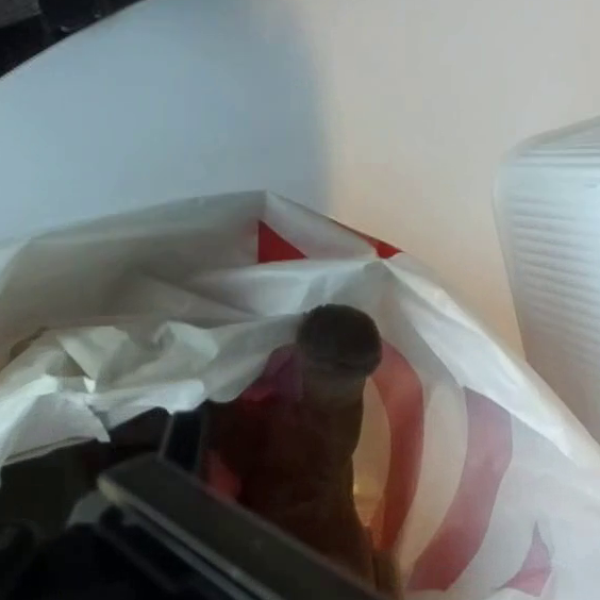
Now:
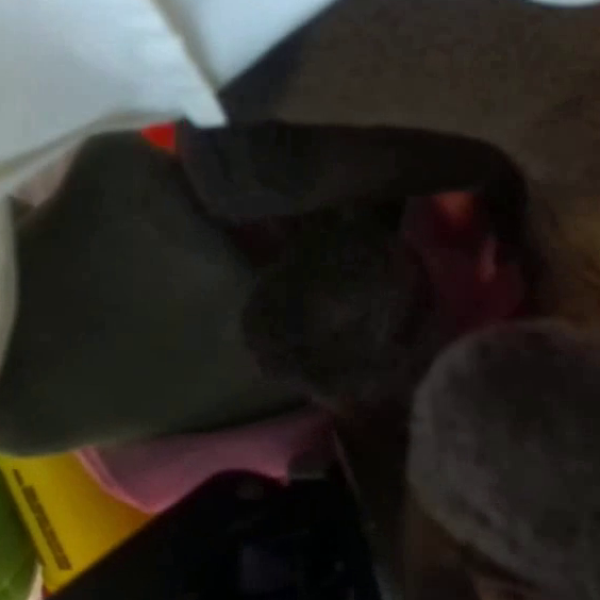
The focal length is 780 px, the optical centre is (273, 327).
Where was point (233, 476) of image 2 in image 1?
on the gripper
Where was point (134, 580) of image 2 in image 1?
on the gripper
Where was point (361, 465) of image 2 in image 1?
on the gripper
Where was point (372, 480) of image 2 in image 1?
on the gripper
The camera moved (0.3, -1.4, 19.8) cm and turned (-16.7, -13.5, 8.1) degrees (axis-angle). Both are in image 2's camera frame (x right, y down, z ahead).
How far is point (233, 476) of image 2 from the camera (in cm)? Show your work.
Match in image 1: it moves with the camera, so can't triangulate
Depth ≈ 11.9 cm
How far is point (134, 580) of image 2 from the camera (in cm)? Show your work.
Match in image 1: it moves with the camera, so can't triangulate
Depth ≈ 9.5 cm
